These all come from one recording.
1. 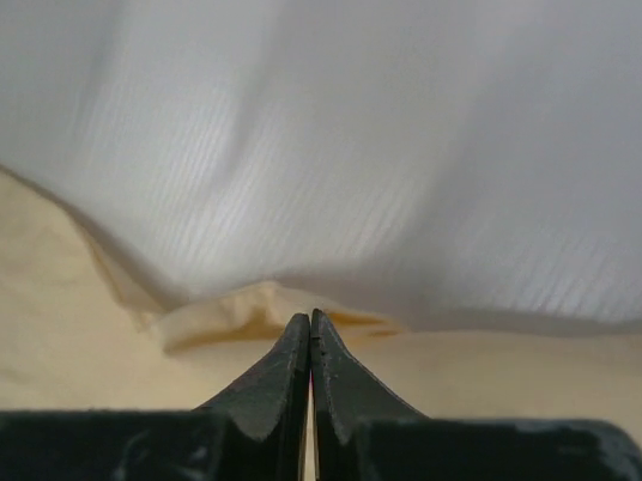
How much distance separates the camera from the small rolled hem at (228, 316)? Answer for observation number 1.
196 millimetres.
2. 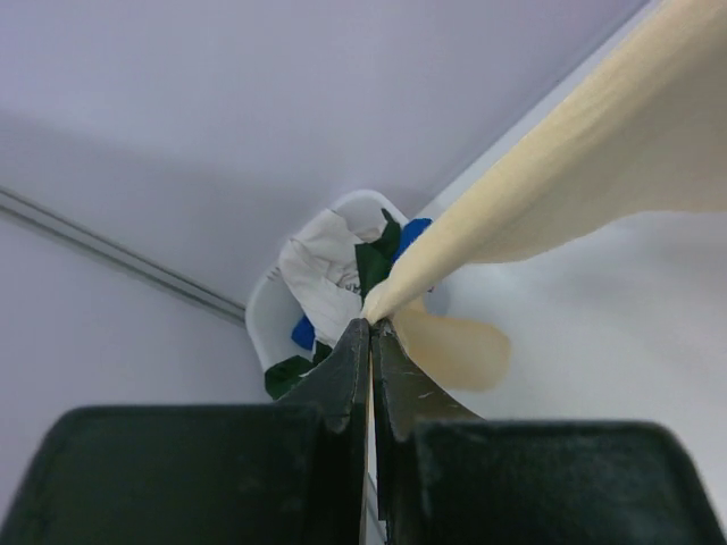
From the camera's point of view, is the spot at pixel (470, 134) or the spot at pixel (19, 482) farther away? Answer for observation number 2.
The spot at pixel (470, 134).
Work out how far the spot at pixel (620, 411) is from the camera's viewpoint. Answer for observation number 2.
555 millimetres.
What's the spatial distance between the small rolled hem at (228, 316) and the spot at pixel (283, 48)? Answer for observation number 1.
109 millimetres.
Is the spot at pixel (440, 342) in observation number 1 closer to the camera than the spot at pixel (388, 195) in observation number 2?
Yes.
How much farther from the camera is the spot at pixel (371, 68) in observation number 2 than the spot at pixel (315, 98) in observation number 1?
515 millimetres.
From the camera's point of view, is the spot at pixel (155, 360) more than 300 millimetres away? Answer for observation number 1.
No.
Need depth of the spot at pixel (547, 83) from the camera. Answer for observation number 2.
854 millimetres.
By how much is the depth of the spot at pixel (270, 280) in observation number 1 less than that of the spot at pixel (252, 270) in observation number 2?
651 millimetres.
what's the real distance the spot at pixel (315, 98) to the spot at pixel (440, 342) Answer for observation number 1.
104 millimetres.
